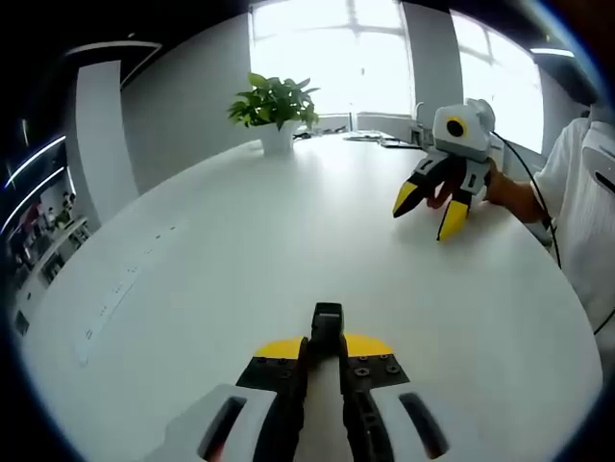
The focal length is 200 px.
Input: What depth does the camera see the potted plant at (276, 106) at, in centimetres? A rough figure will do. Reply in plain English.
Output: The range from the camera to the potted plant at (276, 106) is 62 cm.
Input: Estimate how far the potted plant at (276, 106) lies from the white counter at (221, 260) in the physical scene. Use centimetres. A rough figure will do. Reply in plain English.
Output: The vector from the white counter at (221, 260) to the potted plant at (276, 106) has a length of 66 cm.
Input: distance from camera to the point at (195, 245), in centimetres? A rough figure will do. Reply in plain English.
Output: The photo places the point at (195, 245) at a depth of 24 cm.
Input: Do you think the white counter at (221, 260) or the point at (378, 191) is closer to the camera? Reply in plain English.
Output: Depth-wise, of the white counter at (221, 260) and the point at (378, 191), the nearer is the white counter at (221, 260).
